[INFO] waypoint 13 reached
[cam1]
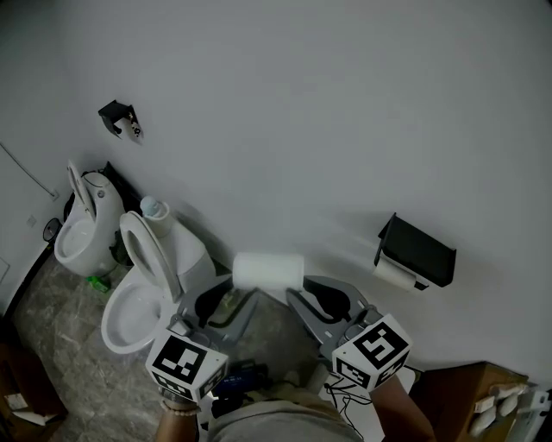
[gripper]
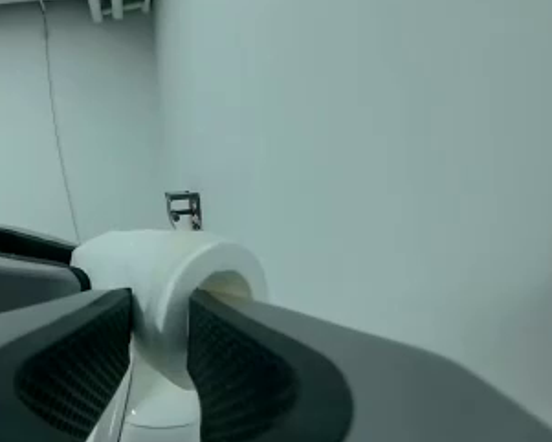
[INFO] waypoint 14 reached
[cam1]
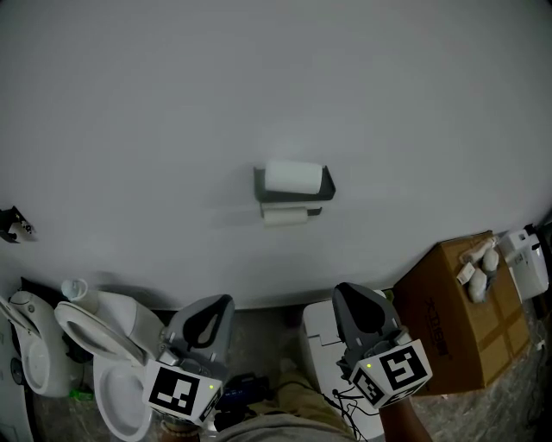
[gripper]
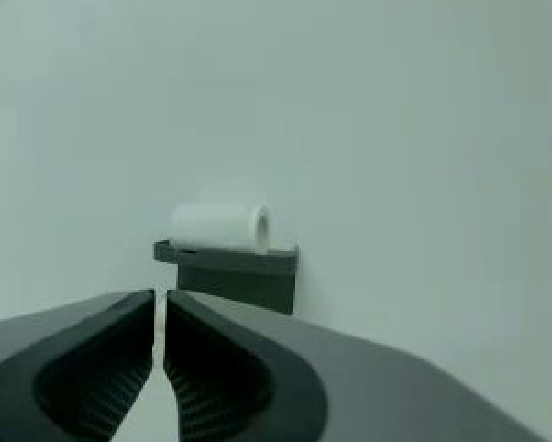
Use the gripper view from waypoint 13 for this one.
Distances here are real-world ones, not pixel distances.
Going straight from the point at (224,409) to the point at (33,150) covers 2.24 meters.
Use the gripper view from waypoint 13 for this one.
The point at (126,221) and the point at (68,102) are 1.04 meters apart.
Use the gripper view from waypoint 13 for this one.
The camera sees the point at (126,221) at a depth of 1.80 meters.
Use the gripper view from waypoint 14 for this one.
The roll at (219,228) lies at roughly 0.29 meters from the camera.
